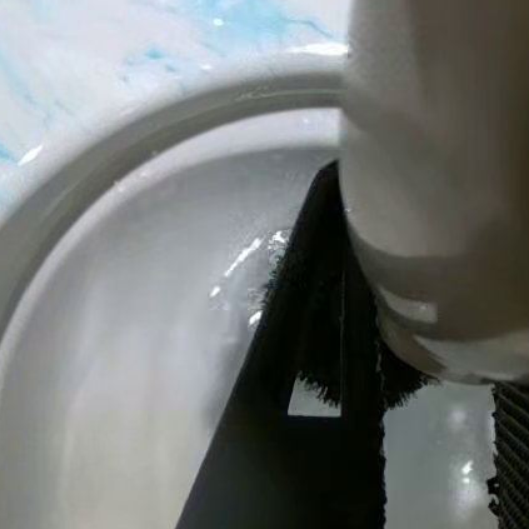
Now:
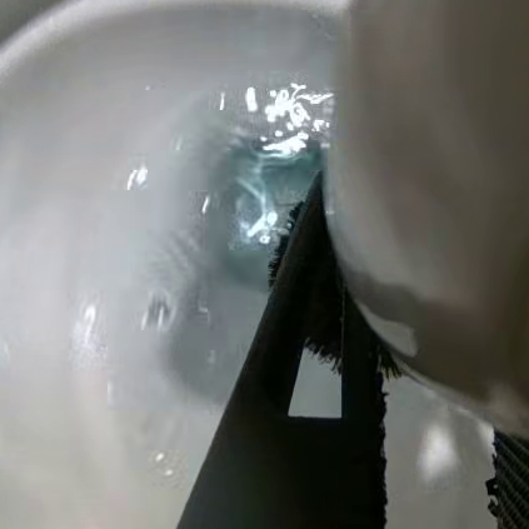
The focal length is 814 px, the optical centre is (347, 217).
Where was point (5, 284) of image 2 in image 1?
[96, 409]
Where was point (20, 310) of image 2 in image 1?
[109, 431]
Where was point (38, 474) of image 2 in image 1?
out of view
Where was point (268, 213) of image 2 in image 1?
hidden
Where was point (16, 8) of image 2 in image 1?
[108, 174]
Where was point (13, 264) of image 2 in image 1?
[102, 390]
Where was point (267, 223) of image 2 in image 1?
hidden
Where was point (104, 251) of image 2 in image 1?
[182, 371]
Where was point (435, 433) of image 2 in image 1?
hidden
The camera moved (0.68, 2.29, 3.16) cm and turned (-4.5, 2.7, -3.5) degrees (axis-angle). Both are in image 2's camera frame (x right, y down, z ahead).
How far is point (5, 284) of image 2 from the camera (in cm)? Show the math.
In image 1: (96, 409)
Lens distortion: small
Corrected for the turn = (96, 409) rotated by (4.5, -2.7, 3.5) degrees = (48, 328)
Disparity in y = 328 − 284 = 44 px
Pixels from centre = 328 − 217 = 111 px
Depth = (focal length × move down − pixels from centre × move ahead) ÷ disparity = (814 × 2.29 − 111 × 3.16) ÷ 44 = (1864.06 − 350.76) ÷ 44 = 1513.3 ÷ 44 = 34.4 cm
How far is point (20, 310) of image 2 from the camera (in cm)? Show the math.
In image 1: (109, 431)
Lens distortion: small
Corrected for the turn = (109, 431) rotated by (4.5, -2.7, 3.5) degrees = (60, 351)
Disparity in y = 351 − 310 = 41 px
Pixels from centre = 351 − 217 = 134 px
Depth = (focal length × move down − pixels from centre × move ahead) ÷ disparity = (814 × 2.29 − 134 × 3.16) ÷ 41 = (1864.06 − 423.44) ÷ 41 = 1440.62 ÷ 41 = 35.1 cm
